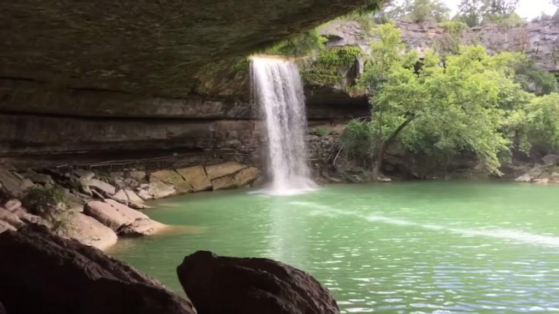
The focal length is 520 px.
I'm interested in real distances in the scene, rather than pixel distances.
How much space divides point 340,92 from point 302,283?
2008cm

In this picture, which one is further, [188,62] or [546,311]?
[188,62]

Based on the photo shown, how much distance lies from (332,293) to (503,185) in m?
16.9

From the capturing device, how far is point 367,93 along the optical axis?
77.7ft

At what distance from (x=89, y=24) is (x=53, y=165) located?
445 inches

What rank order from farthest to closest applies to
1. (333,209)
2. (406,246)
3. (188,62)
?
(333,209)
(188,62)
(406,246)

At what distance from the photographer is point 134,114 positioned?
1706cm

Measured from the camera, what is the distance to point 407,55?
22.3 metres

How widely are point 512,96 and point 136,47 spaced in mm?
19335

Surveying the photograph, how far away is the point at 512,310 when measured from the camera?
18.3 ft

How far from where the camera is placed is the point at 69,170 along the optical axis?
1723 cm

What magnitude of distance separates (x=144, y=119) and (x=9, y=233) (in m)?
14.0

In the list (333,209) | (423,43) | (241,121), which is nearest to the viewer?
(333,209)

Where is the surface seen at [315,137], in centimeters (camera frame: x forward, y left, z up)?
(2409, -169, 90)

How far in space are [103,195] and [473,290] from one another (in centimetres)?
1124

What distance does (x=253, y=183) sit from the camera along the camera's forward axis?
21.8 m

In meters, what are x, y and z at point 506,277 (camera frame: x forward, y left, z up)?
(6.95, -3.05, -1.62)

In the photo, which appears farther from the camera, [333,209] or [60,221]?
[333,209]

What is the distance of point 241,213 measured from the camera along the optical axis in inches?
534

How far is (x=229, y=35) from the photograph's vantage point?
8477 mm

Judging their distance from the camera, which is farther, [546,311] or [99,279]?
[546,311]

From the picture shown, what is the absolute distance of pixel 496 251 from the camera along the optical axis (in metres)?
8.56

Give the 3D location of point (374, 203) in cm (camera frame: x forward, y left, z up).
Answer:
(1520, -278, -137)
